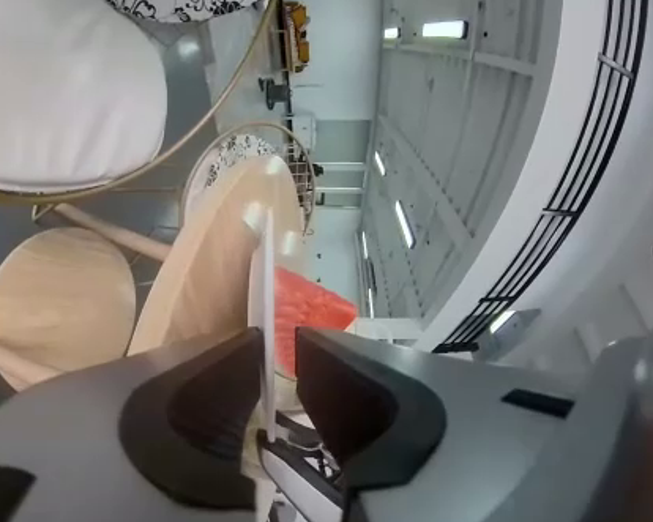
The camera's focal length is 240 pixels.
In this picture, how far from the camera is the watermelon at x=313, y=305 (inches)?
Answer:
6.0 in.
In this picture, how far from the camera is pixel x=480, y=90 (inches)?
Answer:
80.6 in.
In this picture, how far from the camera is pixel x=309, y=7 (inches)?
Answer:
130.4 in.
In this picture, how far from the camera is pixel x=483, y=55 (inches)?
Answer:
65.6 in.
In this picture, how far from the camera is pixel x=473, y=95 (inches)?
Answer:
85.2 in.
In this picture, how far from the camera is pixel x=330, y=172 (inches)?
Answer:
219.5 in.
